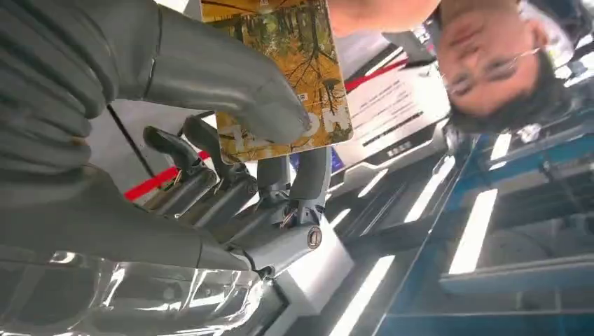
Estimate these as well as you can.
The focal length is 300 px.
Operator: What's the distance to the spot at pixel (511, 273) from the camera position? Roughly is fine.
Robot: About 193 cm
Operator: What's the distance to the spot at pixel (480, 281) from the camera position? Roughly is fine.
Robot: About 209 cm
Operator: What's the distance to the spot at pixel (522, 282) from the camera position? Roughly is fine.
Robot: About 191 cm
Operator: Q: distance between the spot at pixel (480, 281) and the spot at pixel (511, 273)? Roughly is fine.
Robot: About 22 cm
